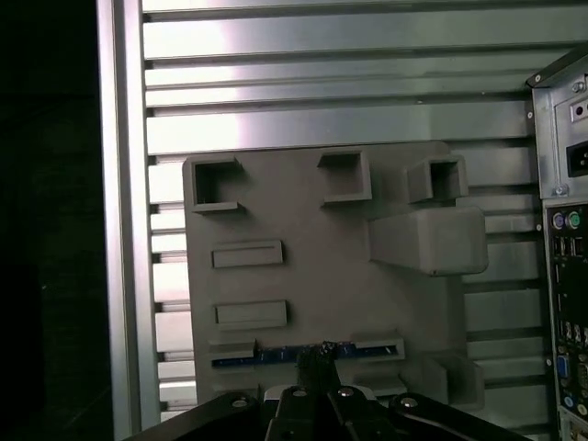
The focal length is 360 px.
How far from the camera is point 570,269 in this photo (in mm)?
265

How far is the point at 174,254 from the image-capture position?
0.29 meters

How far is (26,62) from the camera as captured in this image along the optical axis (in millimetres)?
1121

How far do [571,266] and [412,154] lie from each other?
0.468 feet

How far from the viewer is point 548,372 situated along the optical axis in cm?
29.3

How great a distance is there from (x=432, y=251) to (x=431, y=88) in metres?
0.20

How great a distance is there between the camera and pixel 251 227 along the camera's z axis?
0.29 m

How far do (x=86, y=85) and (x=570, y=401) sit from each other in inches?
52.42

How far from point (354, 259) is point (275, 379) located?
0.371ft

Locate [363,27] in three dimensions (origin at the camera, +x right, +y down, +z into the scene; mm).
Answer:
(58, -166, 303)

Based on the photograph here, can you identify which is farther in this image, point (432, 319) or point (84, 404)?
point (84, 404)

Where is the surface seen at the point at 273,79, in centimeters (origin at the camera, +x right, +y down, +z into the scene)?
(-1.7, -12.1, 30.2)

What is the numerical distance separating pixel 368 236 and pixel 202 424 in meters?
0.21

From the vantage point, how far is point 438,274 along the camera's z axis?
153 millimetres

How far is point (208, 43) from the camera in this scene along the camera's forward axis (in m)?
0.30

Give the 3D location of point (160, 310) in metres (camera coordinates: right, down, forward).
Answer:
(-0.108, 0.070, 0.294)

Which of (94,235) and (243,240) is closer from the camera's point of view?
(243,240)

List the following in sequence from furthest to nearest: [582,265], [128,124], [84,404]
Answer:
[84,404] → [128,124] → [582,265]

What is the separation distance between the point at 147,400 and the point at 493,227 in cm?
31.7

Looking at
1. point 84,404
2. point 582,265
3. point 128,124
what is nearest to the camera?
point 582,265

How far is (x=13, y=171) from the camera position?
1119 millimetres

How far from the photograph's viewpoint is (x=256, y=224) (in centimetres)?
29.0
